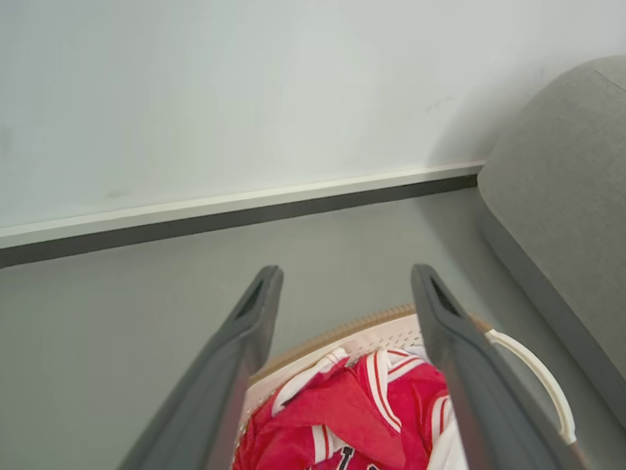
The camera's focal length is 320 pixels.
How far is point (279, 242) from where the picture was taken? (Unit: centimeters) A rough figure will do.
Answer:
About 55 centimeters.
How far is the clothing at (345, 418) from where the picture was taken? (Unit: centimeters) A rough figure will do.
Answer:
About 29 centimeters.
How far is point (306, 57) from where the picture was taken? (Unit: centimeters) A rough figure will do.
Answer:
About 39 centimeters.
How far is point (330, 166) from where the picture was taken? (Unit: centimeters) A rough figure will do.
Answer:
About 54 centimeters.
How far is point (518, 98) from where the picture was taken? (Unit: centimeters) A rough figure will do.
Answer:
About 54 centimeters.
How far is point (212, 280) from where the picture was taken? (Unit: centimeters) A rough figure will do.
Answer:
About 49 centimeters.
